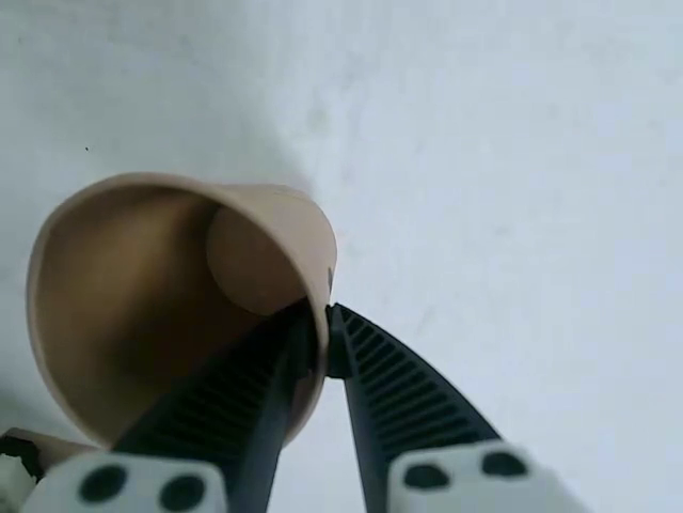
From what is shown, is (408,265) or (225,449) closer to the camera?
(225,449)

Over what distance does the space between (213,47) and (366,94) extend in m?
0.058

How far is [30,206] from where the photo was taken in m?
0.199

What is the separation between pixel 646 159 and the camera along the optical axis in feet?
0.637

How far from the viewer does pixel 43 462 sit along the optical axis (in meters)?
0.253

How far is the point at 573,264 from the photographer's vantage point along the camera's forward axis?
211mm

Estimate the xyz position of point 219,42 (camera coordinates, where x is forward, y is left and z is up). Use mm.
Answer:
(177, 48, 78)

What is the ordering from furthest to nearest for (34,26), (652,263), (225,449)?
(652,263) > (34,26) > (225,449)

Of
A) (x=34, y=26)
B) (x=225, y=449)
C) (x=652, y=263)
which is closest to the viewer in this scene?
(x=225, y=449)

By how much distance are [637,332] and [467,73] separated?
5.66 inches

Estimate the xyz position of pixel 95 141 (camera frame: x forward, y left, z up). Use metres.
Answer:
(0.190, 0.100, 0.045)

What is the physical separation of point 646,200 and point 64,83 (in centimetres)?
23.5

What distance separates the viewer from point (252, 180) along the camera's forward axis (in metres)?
0.196

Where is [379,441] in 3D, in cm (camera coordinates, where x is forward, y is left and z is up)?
(8.5, -0.5, -3.3)

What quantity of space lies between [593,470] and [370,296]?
6.27 inches

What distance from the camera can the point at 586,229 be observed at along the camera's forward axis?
0.205 metres

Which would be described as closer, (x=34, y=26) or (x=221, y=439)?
(x=221, y=439)

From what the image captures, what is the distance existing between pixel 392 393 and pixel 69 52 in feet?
0.565

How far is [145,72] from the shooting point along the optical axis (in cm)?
18.0

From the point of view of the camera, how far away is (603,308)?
0.719ft

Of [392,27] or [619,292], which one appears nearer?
[392,27]

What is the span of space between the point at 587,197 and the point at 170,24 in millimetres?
175

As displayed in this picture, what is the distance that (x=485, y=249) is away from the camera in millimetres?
208
